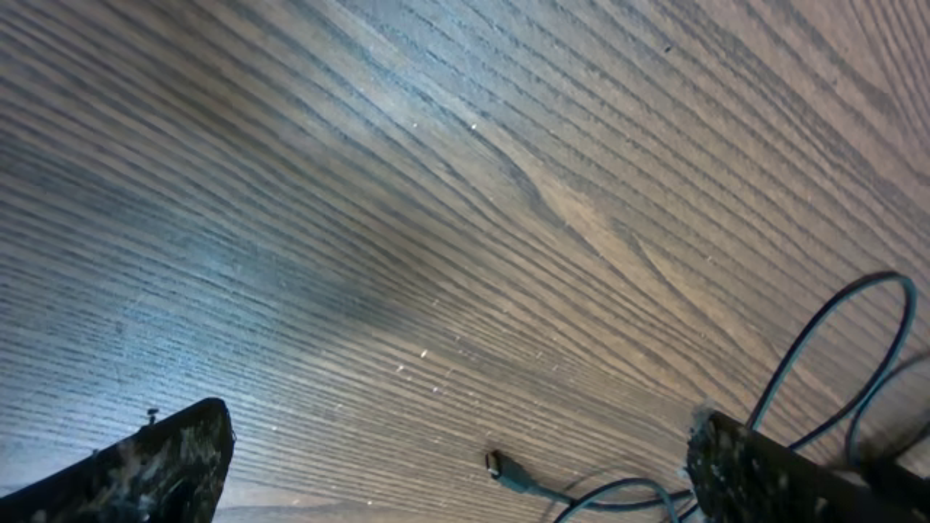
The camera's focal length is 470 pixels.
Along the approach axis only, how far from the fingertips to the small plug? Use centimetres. 9.1cm
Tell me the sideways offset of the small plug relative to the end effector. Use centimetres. 1.9cm to the right
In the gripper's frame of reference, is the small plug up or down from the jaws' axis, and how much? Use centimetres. 11.9cm down
